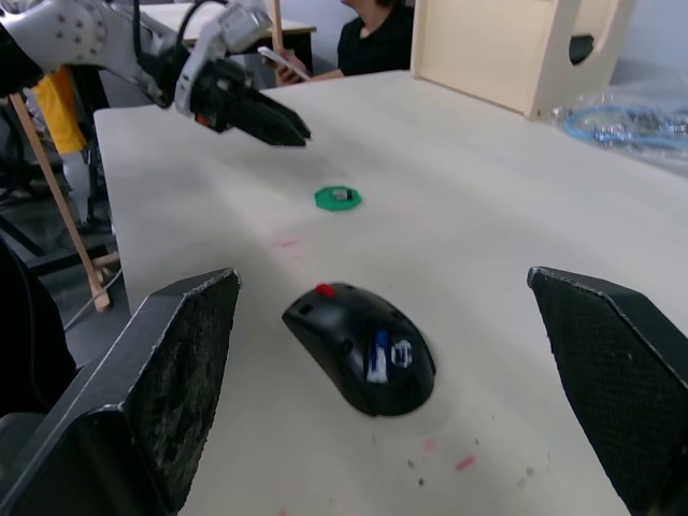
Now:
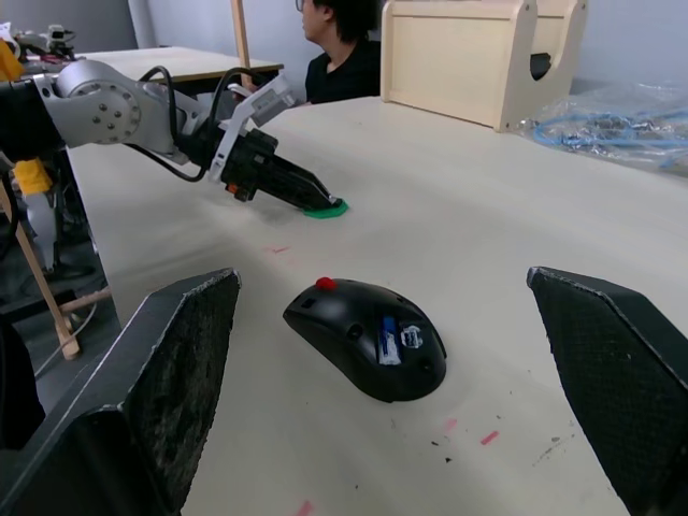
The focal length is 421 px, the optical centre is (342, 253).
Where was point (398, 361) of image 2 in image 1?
[385, 379]
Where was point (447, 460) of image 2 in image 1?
[421, 483]
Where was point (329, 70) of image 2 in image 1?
[362, 36]
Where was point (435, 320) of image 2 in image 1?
[431, 333]
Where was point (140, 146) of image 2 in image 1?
moved
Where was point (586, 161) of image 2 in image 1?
[617, 160]
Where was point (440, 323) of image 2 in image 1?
[435, 336]
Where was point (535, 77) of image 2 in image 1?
[574, 62]
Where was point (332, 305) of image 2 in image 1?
[328, 314]
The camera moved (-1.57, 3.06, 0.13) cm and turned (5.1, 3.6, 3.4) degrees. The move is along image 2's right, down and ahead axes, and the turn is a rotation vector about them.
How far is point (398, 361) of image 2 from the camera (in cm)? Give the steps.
Same point in image 1: (385, 379)
Lens distortion: small
Corrected for the turn = (385, 379) rotated by (-5.1, -3.6, -3.4) degrees = (368, 418)
Parallax in y = 418 - 361 = 57 px
Pixels from centre = 418 - 253 = 165 px
Depth = (focal length * move down - pixels from centre * move ahead) / parallax = (421 * 3.06 - 165 * 0.13) / 57 = (1288.26 - 21.45) / 57 = 1266.81 / 57 = 22.2 cm
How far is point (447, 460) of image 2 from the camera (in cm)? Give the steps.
Same point in image 1: (421, 483)
Lens distortion: small
Corrected for the turn = (421, 483) rotated by (-5.1, -3.6, -3.4) degrees = (413, 527)
Parallax in y = 527 - 460 = 67 px
Pixels from centre = 527 - 253 = 274 px
Depth = (focal length * move down - pixels from centre * move ahead) / parallax = (421 * 3.06 - 274 * 0.13) / 67 = (1288.26 - 35.62) / 67 = 1252.64 / 67 = 18.7 cm
